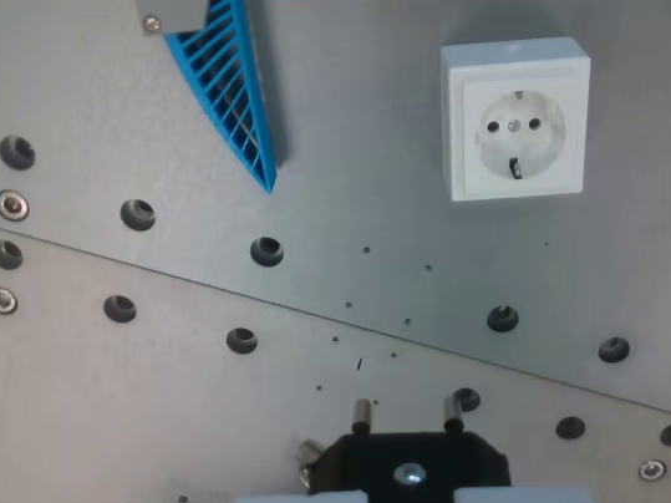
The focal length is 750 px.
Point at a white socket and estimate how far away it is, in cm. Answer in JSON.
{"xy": [516, 96], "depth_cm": 33.5}
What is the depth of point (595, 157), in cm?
39.2
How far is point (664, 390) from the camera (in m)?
0.462
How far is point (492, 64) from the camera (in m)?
0.326
